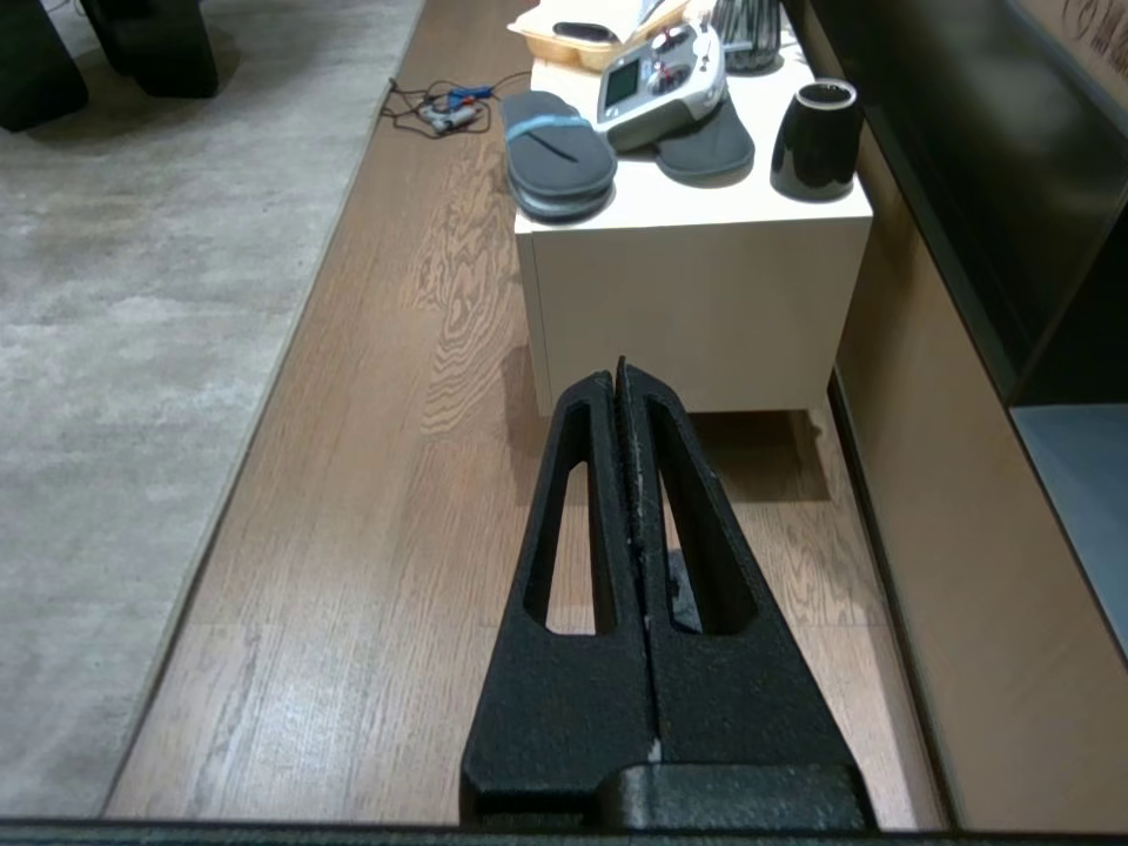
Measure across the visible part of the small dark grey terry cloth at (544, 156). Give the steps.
True size ≈ 12.1 cm
Edges: (506, 159), (613, 151)
Size in pixels = √((613 − 506)² + (159 − 151)²) = 107 px
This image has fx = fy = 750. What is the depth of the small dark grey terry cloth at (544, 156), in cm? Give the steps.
Depth = focal length × true size / size in pixels = 750 × 12.1 / 107 = 84.8 cm
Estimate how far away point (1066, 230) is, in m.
0.589
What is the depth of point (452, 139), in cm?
179.2
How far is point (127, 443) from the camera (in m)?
1.200
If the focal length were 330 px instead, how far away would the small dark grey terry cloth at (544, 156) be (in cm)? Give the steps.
Depth = focal length × true size / size in pixels = 330 × 12.1 / 107 = 37.3 cm
